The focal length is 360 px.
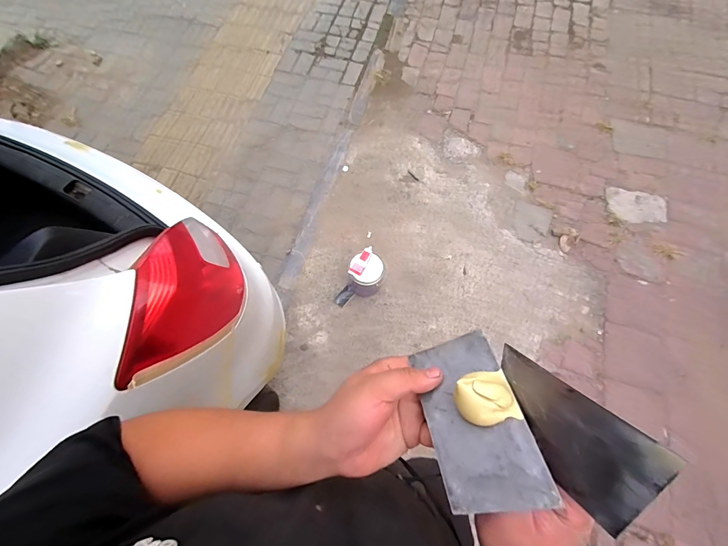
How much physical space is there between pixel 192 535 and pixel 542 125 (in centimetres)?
221.5

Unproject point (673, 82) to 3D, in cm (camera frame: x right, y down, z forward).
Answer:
(175.8, -108.5, 202.6)

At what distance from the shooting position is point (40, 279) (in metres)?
0.538

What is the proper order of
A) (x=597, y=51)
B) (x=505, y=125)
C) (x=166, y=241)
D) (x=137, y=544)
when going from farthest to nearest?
(x=597, y=51)
(x=505, y=125)
(x=166, y=241)
(x=137, y=544)

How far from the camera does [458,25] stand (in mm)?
2233

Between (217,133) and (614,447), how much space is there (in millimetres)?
2164

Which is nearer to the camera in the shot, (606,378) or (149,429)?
(149,429)

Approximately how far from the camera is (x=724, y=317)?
150.1 centimetres

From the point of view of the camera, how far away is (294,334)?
155.4 cm

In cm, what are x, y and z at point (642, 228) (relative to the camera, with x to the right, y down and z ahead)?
(131.3, -20.8, 168.3)

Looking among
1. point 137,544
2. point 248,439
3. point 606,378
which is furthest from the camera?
point 606,378

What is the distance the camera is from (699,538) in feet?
4.002

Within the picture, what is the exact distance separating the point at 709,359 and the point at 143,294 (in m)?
2.060

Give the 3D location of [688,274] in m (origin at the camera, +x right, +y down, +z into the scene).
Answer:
(1.433, 0.006, 1.577)

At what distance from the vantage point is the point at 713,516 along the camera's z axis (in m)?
1.238

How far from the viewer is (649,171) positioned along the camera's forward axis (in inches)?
71.08

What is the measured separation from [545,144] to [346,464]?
79.87 inches

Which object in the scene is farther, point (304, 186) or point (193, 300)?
point (304, 186)

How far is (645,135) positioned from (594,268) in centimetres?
87.7

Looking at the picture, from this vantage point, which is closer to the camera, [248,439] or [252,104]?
[248,439]

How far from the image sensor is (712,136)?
1.874 m

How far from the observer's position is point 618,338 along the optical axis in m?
1.483

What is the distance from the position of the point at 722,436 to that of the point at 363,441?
5.958 ft
